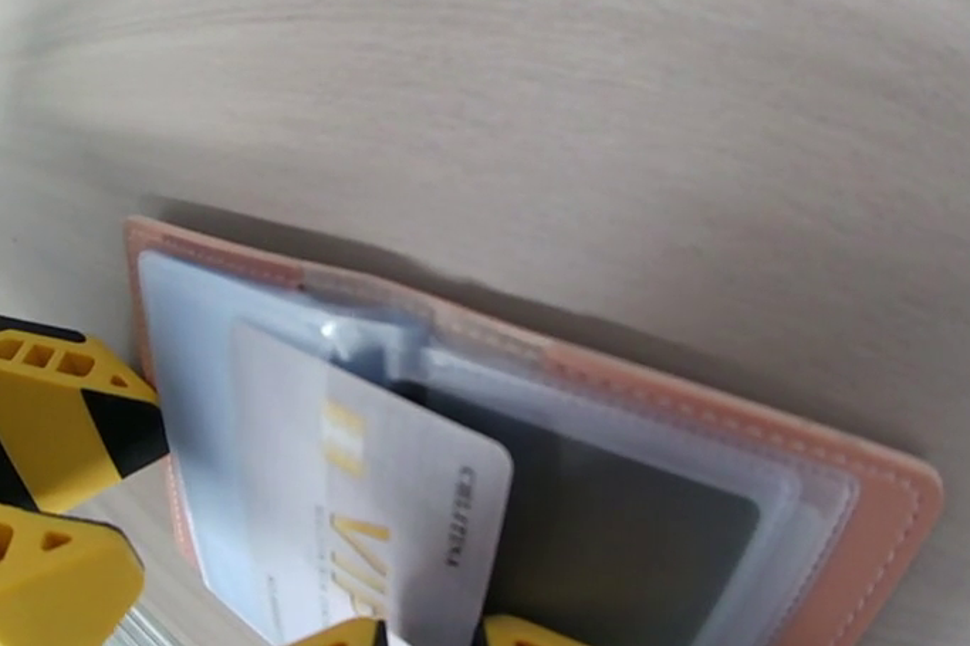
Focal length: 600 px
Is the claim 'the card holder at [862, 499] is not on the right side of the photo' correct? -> No.
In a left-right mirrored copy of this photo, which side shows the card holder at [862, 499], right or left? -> Left.
